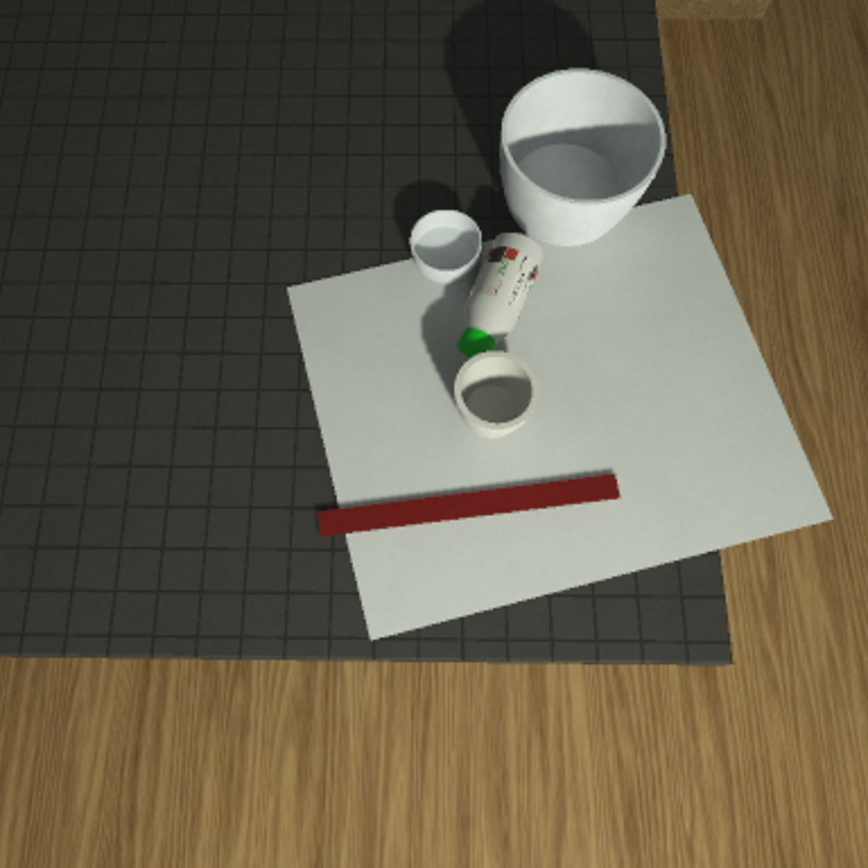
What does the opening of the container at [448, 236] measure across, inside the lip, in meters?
~0.058 m
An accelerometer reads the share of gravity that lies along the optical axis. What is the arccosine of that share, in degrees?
~18°
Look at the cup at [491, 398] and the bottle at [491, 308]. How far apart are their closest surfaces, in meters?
~0.008 m
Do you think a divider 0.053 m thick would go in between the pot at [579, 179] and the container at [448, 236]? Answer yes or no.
no
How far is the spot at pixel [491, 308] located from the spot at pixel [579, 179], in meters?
~0.176 m
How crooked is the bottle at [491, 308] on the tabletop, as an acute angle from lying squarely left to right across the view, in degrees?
~67°
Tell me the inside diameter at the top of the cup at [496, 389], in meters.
~0.055 m
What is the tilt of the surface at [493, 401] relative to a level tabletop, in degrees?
~1°
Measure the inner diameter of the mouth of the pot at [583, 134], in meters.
~0.125 m
